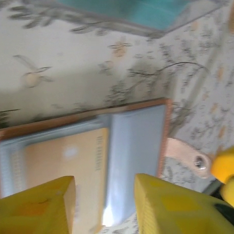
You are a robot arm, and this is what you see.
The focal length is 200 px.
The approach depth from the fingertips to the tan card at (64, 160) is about 2.1 centimetres.
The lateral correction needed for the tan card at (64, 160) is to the left.
